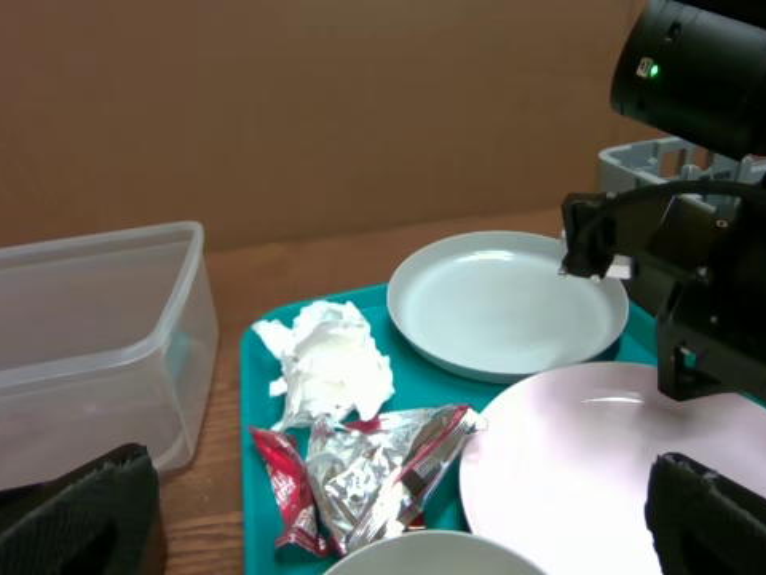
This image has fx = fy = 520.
Prompt: To move the grey-blue plate at (x=506, y=304) farther from the frame's centre, would a left or right pan of the camera help?
Response: Left.

Prompt: To move the grey-blue plate at (x=506, y=304) to the centre of the picture, should it be slid right or left?
Response: Left.

